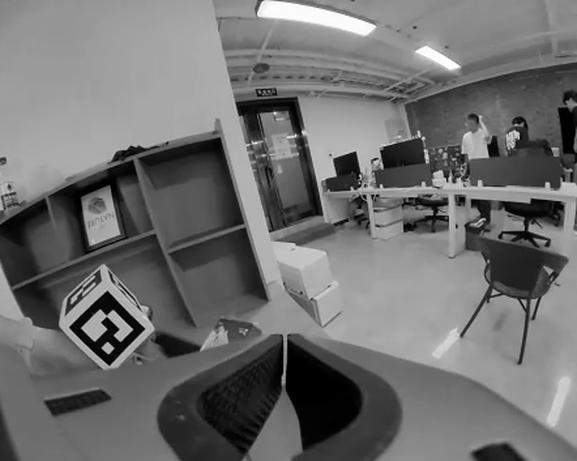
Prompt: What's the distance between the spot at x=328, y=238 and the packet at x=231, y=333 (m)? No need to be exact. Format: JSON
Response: {"estimate_m": 3.4}

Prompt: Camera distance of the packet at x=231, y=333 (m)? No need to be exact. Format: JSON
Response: {"estimate_m": 0.3}

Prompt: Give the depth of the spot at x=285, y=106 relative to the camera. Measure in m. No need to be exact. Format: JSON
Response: {"estimate_m": 3.5}

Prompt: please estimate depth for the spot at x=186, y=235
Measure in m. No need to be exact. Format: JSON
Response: {"estimate_m": 0.6}

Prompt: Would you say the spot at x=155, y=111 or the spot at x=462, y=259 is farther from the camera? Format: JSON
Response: {"estimate": "spot at x=462, y=259"}

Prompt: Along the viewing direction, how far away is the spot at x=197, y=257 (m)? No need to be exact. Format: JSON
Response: {"estimate_m": 0.7}

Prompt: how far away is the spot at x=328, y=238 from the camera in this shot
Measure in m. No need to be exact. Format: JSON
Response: {"estimate_m": 3.6}

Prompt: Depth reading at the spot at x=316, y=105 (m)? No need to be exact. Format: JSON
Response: {"estimate_m": 3.6}

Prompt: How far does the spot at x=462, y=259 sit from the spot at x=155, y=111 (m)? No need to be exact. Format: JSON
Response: {"estimate_m": 2.7}

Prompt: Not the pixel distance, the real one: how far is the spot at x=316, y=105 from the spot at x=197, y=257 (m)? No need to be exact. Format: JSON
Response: {"estimate_m": 4.1}

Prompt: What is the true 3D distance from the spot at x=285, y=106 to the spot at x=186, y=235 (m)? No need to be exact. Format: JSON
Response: {"estimate_m": 3.7}

